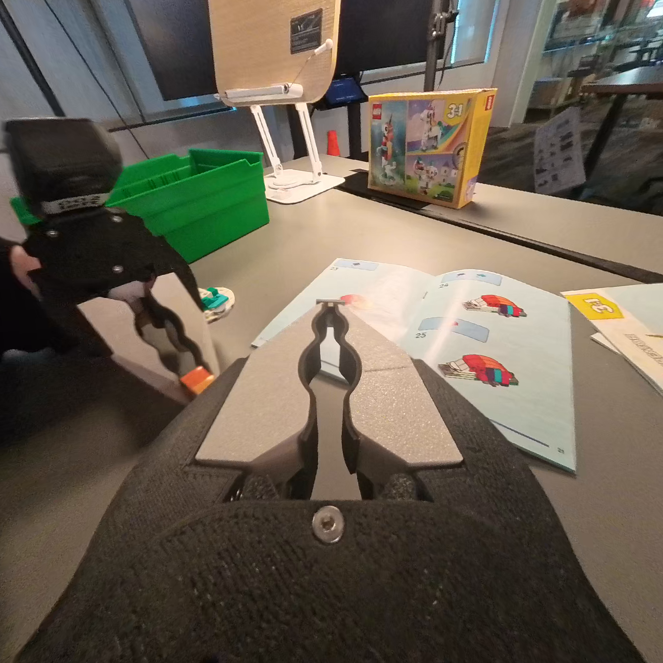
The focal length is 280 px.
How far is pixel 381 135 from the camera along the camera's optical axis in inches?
18.67

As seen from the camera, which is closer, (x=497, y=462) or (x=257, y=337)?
(x=497, y=462)

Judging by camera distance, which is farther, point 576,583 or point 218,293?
point 218,293

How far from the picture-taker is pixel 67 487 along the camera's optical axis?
0.185 meters

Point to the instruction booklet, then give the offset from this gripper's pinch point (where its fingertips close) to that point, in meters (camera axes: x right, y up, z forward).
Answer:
(502,376), offset (0.123, -0.046, 0.047)

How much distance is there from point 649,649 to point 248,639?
0.178 metres

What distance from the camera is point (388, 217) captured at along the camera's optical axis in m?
0.446

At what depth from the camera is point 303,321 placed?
117mm

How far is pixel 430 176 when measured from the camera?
0.443 meters

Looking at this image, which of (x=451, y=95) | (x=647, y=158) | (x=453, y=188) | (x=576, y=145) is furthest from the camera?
(x=647, y=158)

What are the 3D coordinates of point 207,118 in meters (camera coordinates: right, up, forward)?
(-1.074, 1.840, 2.401)

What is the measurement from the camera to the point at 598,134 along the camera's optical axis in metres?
1.779

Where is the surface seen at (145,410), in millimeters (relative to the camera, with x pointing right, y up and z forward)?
(-149, -63, 224)

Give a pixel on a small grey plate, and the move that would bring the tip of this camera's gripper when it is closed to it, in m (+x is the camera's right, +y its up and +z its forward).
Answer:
[328, 301], offset (-0.001, 0.001, -0.019)

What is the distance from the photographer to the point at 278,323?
0.280 m

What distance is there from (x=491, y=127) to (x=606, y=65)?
1831 millimetres

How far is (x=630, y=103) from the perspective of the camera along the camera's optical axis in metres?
3.577

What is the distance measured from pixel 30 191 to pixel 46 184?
0.060 ft

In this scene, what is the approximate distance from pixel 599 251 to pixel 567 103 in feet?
20.091
